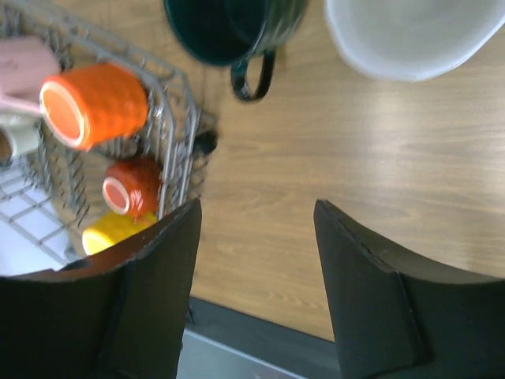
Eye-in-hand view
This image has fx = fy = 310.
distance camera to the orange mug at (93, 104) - 32.3 centimetres
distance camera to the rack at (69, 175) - 51.7 centimetres
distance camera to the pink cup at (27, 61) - 39.8 centimetres
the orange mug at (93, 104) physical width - 11.1 centimetres
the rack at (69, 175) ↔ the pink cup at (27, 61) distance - 18.7 centimetres
